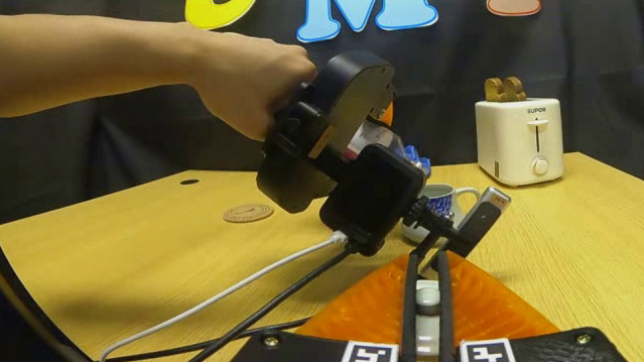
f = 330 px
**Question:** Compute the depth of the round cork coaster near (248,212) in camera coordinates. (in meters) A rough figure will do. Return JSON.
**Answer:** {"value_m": 0.57}

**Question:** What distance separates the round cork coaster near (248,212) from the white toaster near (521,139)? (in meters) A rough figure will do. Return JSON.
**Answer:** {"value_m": 0.49}

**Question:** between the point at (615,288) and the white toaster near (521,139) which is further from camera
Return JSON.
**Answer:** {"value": "white toaster near (521,139)"}

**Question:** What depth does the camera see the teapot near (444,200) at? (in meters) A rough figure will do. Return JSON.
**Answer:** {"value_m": 0.35}

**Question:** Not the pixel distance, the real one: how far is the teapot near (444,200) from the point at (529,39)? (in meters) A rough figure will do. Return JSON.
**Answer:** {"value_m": 0.57}

